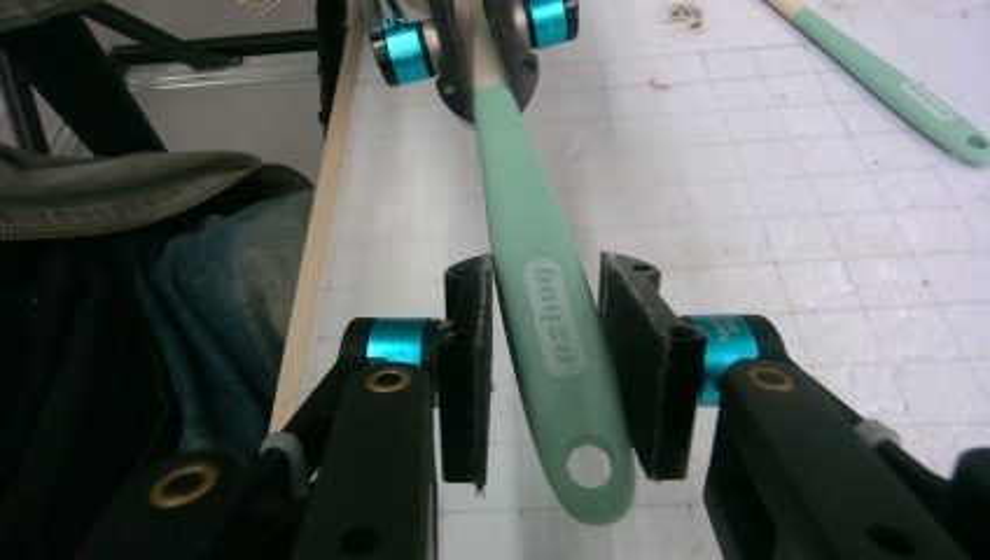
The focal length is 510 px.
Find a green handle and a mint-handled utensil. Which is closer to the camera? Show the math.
Green handle: at (561, 362), depth ≈ 8.0 cm
Mint-handled utensil: at (930, 115), depth ≈ 20.2 cm
Comparison: 8.0 < 20.2
Closer: green handle
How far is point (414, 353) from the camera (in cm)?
7.2
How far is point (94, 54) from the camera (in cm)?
35.6
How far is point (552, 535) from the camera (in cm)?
14.6
